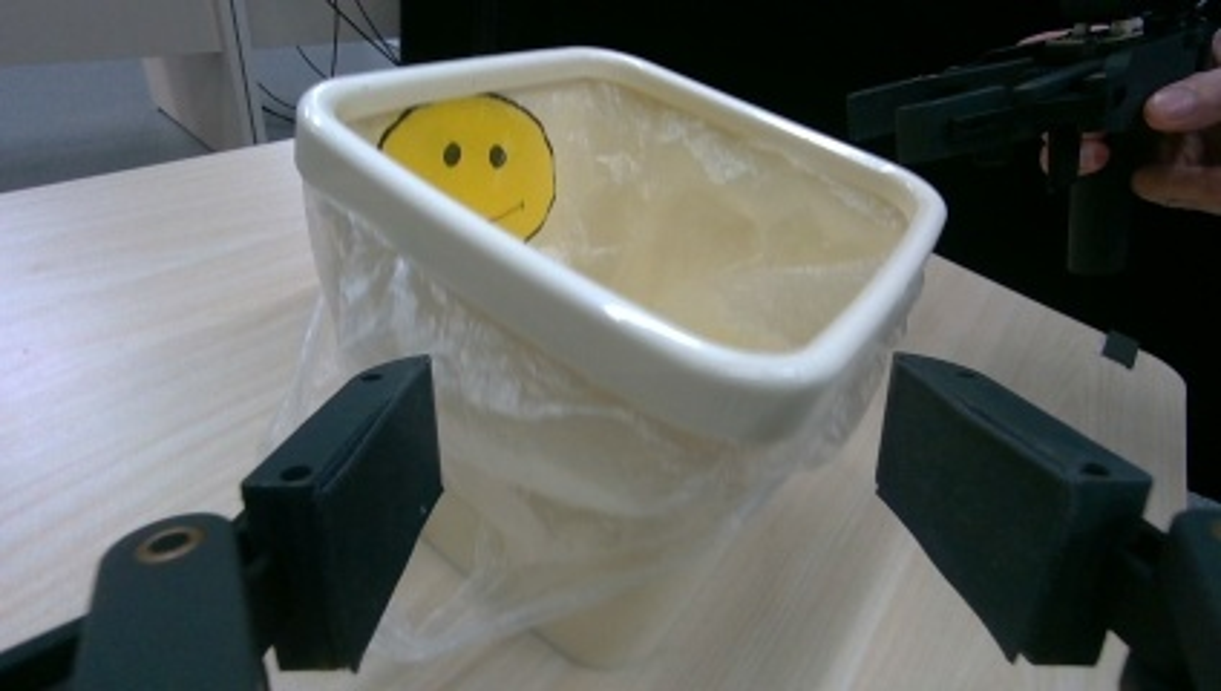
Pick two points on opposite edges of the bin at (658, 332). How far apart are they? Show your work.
Actual size ~ 21.1 cm
Edge pixels: (599, 51), (686, 600)
Apparent size = sqrt((686 - 599)**2 + (600 - 51)**2) = 556 px
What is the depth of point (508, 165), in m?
0.238
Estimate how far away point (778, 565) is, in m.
0.260
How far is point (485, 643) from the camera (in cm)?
21.4
